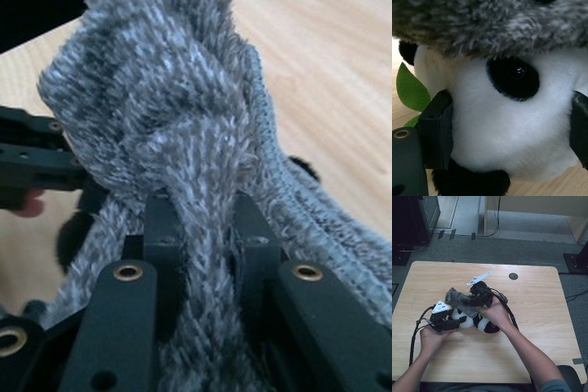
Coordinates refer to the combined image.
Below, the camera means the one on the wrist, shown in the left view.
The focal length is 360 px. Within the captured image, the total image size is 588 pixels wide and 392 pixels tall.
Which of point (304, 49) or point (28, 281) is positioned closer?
point (28, 281)

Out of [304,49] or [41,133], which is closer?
[41,133]

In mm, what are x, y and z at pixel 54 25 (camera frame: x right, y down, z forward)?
(-153, -184, 370)

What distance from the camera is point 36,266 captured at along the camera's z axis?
0.236 metres

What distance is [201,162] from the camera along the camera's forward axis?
89 mm

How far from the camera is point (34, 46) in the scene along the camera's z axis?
0.350 m

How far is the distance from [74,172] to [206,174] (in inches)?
4.22

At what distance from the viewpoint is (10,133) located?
174 mm

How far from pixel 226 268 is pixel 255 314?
12mm

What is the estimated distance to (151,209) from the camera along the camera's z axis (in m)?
0.092

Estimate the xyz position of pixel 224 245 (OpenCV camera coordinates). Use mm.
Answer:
(6, 12, 84)

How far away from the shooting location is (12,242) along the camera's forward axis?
0.811ft

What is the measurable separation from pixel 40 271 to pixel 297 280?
20.9 centimetres

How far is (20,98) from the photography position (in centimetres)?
31.8

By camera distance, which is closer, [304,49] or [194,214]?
[194,214]

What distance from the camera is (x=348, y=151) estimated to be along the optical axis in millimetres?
254

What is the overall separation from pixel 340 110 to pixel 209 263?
23.0 cm

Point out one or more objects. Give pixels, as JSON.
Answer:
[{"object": "grey fuzzy cloth", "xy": [182, 106]}]
